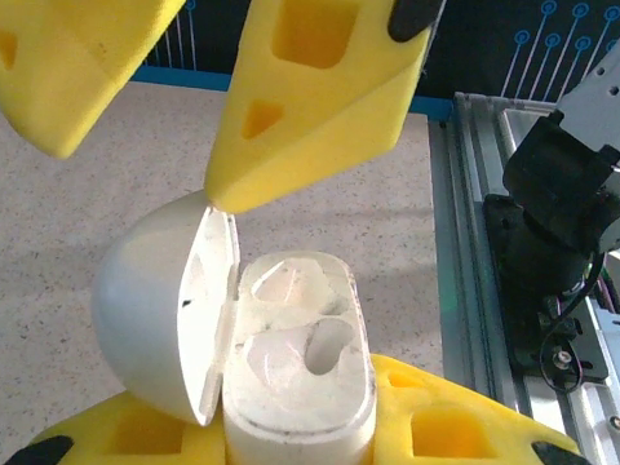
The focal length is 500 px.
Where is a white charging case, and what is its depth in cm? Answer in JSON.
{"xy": [268, 345], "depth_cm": 6.9}
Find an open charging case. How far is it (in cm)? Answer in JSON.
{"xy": [293, 382], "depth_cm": 6.3}
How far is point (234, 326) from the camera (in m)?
0.07
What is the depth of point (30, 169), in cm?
53.4
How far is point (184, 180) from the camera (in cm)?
53.0
